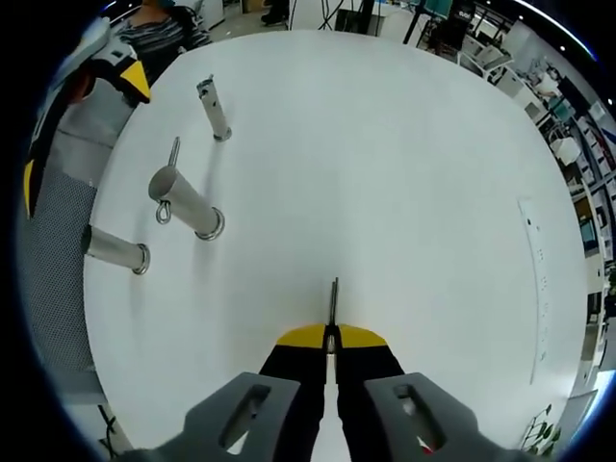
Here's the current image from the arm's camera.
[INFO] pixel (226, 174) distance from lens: 5.8 inches
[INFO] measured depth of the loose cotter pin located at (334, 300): 5.0 inches
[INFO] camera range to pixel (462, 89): 10.2 inches
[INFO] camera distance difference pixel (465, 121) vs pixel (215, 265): 3.4 inches
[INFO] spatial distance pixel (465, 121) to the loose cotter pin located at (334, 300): 12.2 inches
